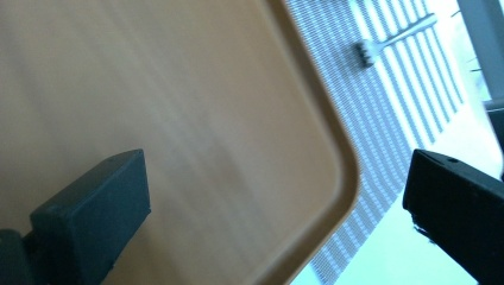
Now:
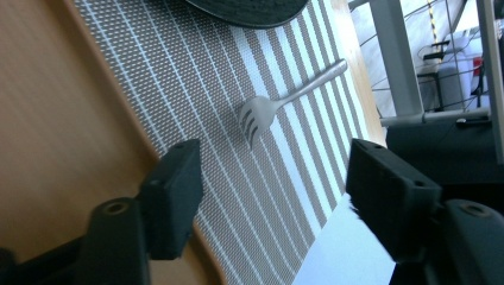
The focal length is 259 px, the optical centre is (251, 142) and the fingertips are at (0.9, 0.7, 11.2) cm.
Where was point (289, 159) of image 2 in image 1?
[391, 92]
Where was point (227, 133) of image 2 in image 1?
[346, 64]
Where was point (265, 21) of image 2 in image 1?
out of view
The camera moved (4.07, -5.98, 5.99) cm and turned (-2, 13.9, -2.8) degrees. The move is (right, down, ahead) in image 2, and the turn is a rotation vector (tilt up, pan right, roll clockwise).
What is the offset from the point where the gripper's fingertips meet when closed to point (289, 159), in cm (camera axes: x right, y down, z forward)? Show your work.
In image 1: (391, 92)
Lens distortion: small
Without the rotation = (391, 92) rotated by (2, -13.9, 2.8) degrees = (321, 92)
Disparity in y = 92 - 159 = -67 px
Pixels from centre = 92 - 142 = -50 px
Depth = (focal length * move down - pixels from centre * move ahead) / disparity = (259 * (-5.98) - (-50) * 5.99) / (-67) = (-1548.82 - (-299.5)) / (-67) = -1249.32 / (-67) = 18.6 cm
Right of the camera = (x - centre x) * depth / focal length = (289 - 251) * 18.6 / 259 = 2.7 cm
Down from the camera = (y - centre y) * depth / focal length = (159 - 142) * 18.6 / 259 = 1.2 cm
From the fingertips = (right, down, depth) - fingertips = (2.7, 1.2, 18.6) - (0.9, 0.7, 11.2) = (1.8, 0.5, 7.4) cm
Between the fingers? no
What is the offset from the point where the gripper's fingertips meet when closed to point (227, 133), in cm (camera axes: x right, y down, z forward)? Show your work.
In image 1: (346, 64)
Lens distortion: small
Without the rotation = (346, 64) rotated by (2, -13.9, 2.8) degrees = (284, 62)
Disparity in y = 62 - 133 = -71 px
Pixels from centre = 62 - 142 = -80 px
Depth = (focal length * move down - pixels from centre * move ahead) / disparity = (259 * (-5.98) - (-80) * 5.99) / (-71) = (-1548.82 - (-479.2)) / (-71) = -1069.62 / (-71) = 15.1 cm
Right of the camera = (x - centre x) * depth / focal length = (227 - 251) * 15.1 / 259 = -1.4 cm
Down from the camera = (y - centre y) * depth / focal length = (133 - 142) * 15.1 / 259 = -0.5 cm
From the fingertips = (right, down, depth) - fingertips = (-1.4, -0.5, 15.1) - (0.9, 0.7, 11.2) = (-2.3, -1.2, 3.9) cm
Between the fingers? no
